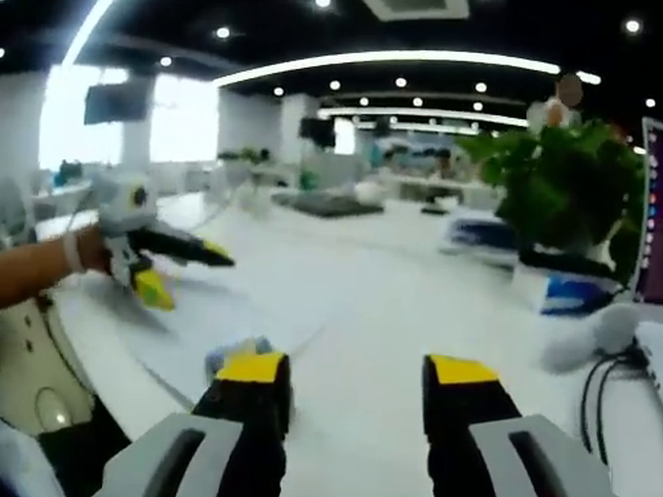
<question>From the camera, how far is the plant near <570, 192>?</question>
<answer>Looks like 26.2 cm.</answer>
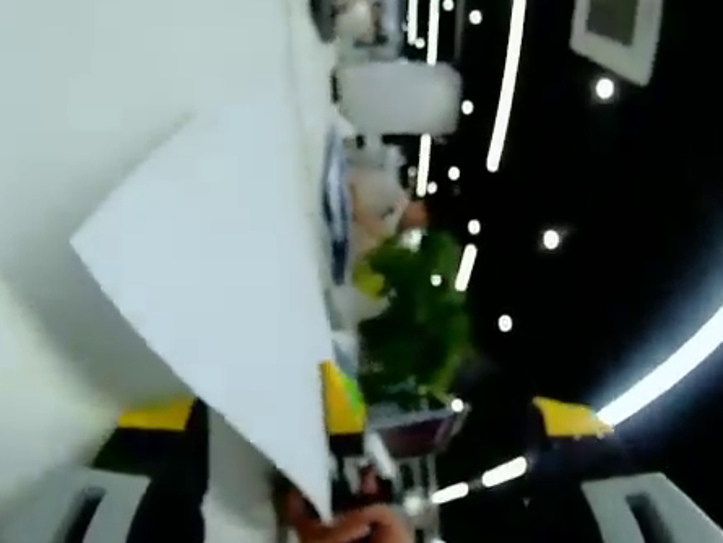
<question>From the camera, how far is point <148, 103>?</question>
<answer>Looks like 9.0 cm.</answer>
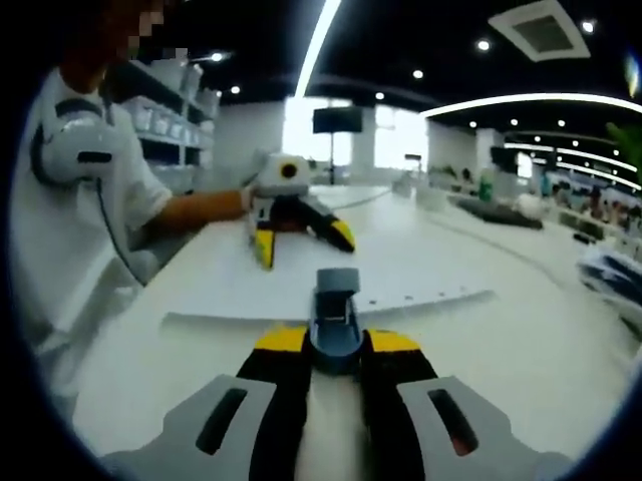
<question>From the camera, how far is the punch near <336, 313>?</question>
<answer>Looks like 11.9 cm.</answer>
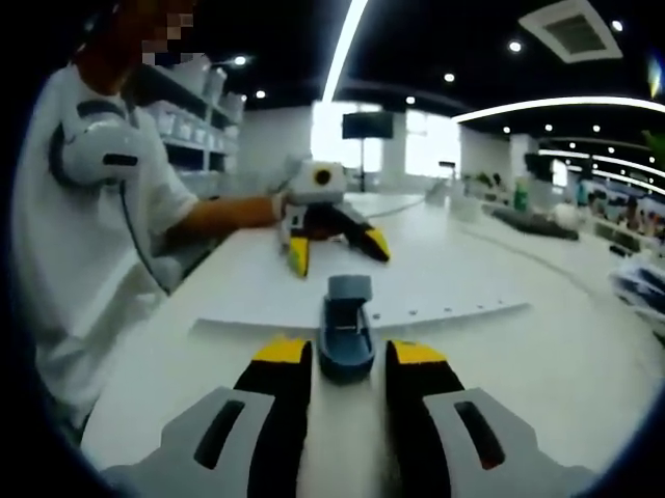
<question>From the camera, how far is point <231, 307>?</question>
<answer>Looks like 16.1 cm.</answer>
